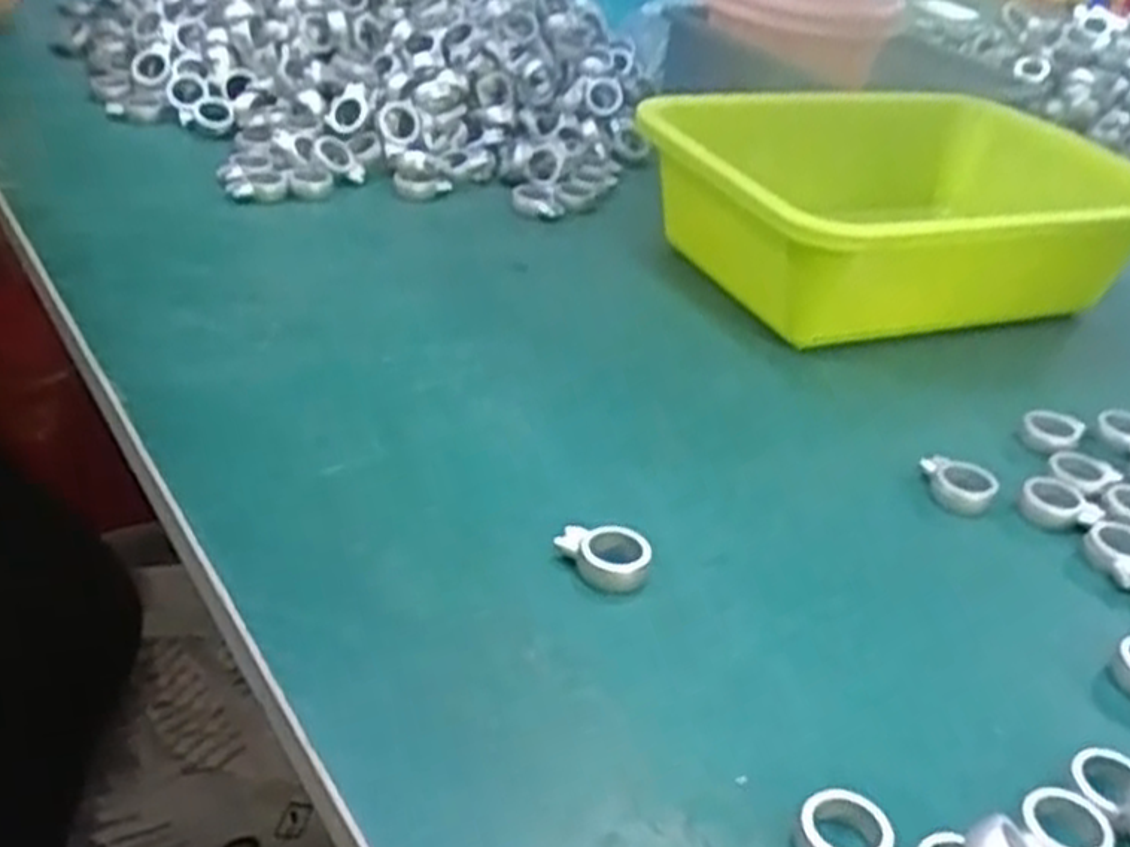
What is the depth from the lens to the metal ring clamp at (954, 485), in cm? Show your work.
Edges: (919, 464), (998, 488)
Physical size across the view: about 3.5 cm
Apparent size = sqrt((998 - 919)^2 + (488 - 464)^2) = 83 px
Focal length: about 1130 px
Distance = focal length * physical size / apparent size = 1130 * 3.5 / 83 = 47.7 cm
